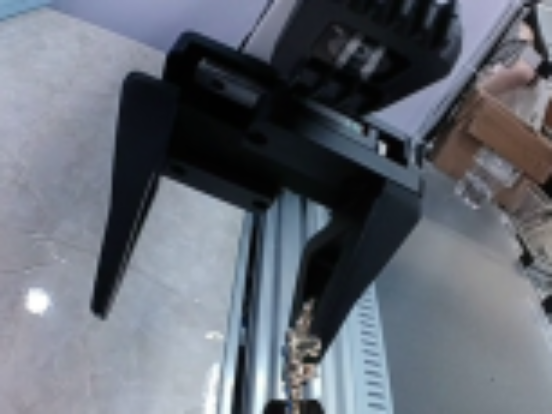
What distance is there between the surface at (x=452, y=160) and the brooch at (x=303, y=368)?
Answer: It's about 77.6 cm.
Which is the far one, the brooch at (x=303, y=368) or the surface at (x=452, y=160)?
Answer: The surface at (x=452, y=160), by depth.
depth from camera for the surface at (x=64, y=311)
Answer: The camera is 25.7 cm from the surface at (x=64, y=311).
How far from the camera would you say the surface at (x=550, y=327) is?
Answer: I'd estimate 54.8 cm.
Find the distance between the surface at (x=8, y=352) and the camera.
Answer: I'd say 21.5 cm.
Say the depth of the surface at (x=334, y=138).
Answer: Approximately 14.5 cm.
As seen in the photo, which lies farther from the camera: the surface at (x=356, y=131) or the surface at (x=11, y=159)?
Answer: The surface at (x=11, y=159) is farther.
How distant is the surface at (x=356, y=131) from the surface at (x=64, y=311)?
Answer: Roughly 22.8 cm in a straight line.
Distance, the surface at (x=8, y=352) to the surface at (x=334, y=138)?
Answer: ~23.3 cm
